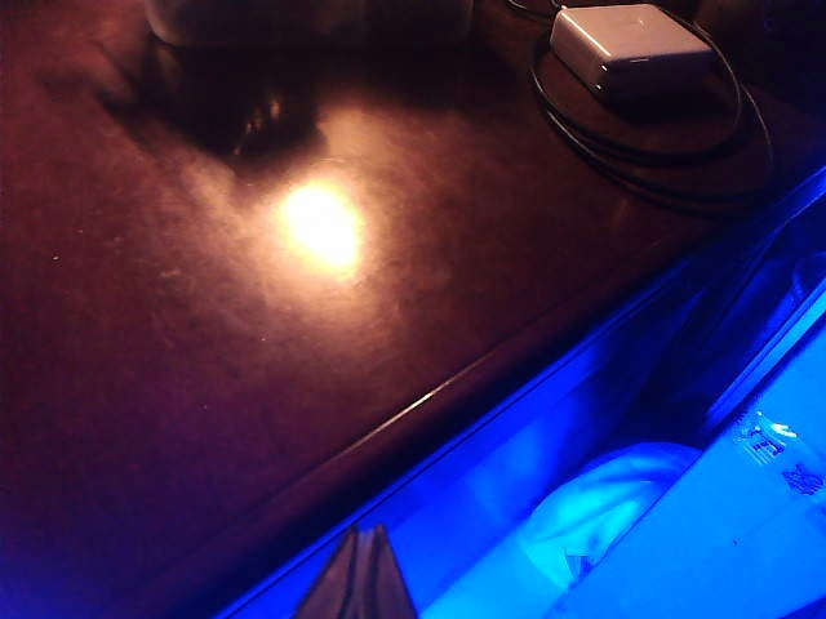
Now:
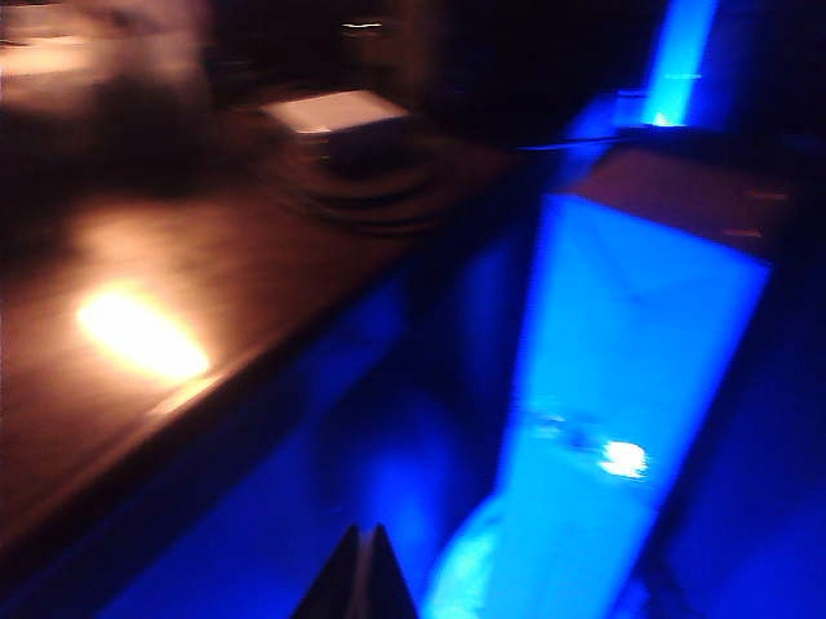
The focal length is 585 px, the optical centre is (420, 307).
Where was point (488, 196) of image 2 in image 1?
[797, 180]
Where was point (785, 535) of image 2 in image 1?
out of view
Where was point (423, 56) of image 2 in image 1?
out of view
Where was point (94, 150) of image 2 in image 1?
[350, 30]
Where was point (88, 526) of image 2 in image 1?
[364, 504]
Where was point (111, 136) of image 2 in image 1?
[371, 17]
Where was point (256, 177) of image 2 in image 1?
[518, 97]
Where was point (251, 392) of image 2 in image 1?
[523, 382]
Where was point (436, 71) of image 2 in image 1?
[756, 0]
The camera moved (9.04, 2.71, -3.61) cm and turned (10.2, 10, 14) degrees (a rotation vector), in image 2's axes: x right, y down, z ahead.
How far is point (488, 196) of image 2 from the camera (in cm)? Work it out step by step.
Match in image 1: (797, 180)
Lens distortion: small
With the camera's turn undone = (797, 180) rotated by (-10.2, -10, -14) degrees = (633, 226)
Parallax in x = 633 − 488 = 145 px
Pixels from centre = 633 − 420 = 213 px
Depth = (focal length × move right − pixels from centre × move ahead) ÷ parallax = (585 × 9.04 − 213 × (-3.61)) ÷ 145 = (5288.4 − (-768.93)) ÷ 145 = 6057.33 ÷ 145 = 41.8 cm
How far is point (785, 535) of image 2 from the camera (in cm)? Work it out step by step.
Match in image 1: out of view, so can't triangulate
Depth by eye ≈ 106.2 cm
